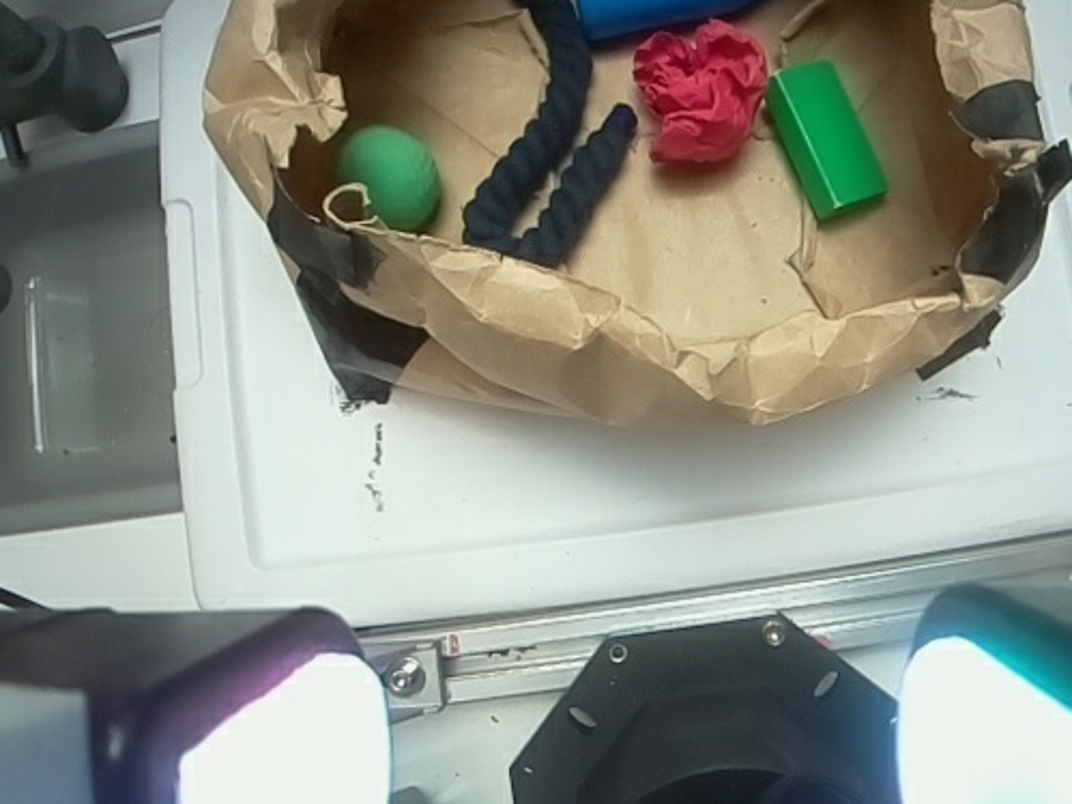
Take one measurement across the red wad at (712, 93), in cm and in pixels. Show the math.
Actual size: about 4.7 cm
Endpoints: (645, 108), (767, 81)
Apparent size = sqrt((767 - 645)^2 + (108 - 81)^2) = 125 px
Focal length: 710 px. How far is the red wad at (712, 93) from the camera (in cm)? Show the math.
Distance from the camera = focal length * actual size / apparent size = 710 * 4.7 / 125 = 26.7 cm
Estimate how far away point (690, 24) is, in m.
0.298
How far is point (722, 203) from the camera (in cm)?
30.1
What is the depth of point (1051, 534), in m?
0.289
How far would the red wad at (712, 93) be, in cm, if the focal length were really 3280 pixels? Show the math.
Distance from the camera = focal length * actual size / apparent size = 3280 * 4.7 / 125 = 123.3 cm
